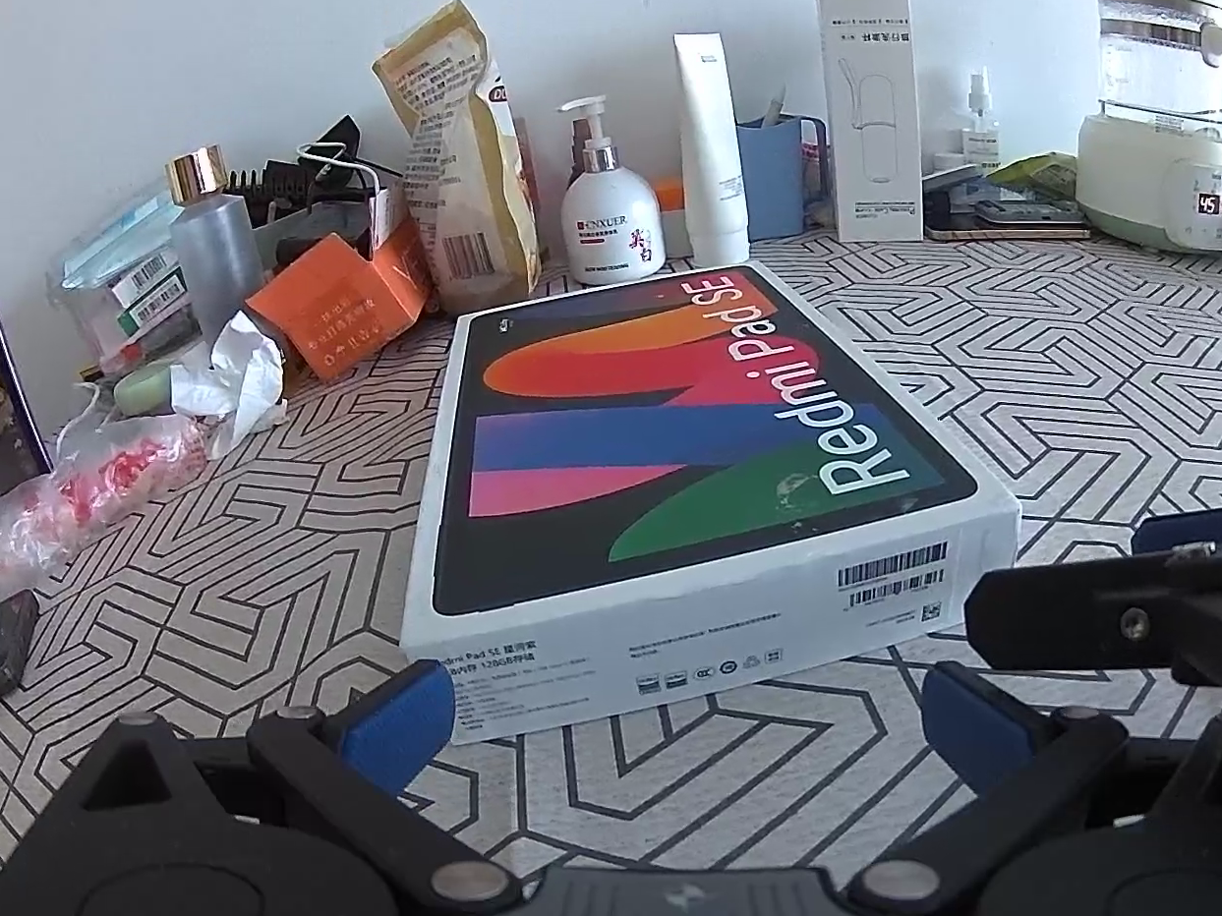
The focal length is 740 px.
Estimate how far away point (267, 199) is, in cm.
49.3
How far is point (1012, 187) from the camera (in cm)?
59.7
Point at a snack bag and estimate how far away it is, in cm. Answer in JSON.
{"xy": [462, 174], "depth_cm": 42.4}
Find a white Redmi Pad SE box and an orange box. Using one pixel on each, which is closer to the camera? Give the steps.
White Redmi Pad SE box: at (693, 439), depth ≈ 24.7 cm
Orange box: at (334, 307), depth ≈ 42.9 cm
Comparison: 24.7 < 42.9
Closer to the camera: white Redmi Pad SE box
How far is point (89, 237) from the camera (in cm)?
38.2
